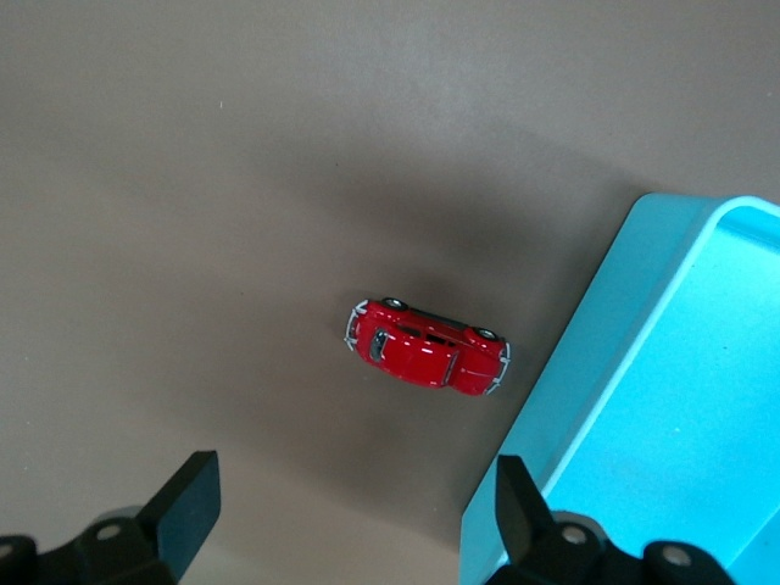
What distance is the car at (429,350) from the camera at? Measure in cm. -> approximately 30.3 cm
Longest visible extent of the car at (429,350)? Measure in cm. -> approximately 11.5 cm
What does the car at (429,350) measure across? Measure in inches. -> approximately 2.0 in
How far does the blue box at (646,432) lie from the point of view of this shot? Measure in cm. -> approximately 35.3 cm
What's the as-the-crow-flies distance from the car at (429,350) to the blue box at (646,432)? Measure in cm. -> approximately 18.8 cm
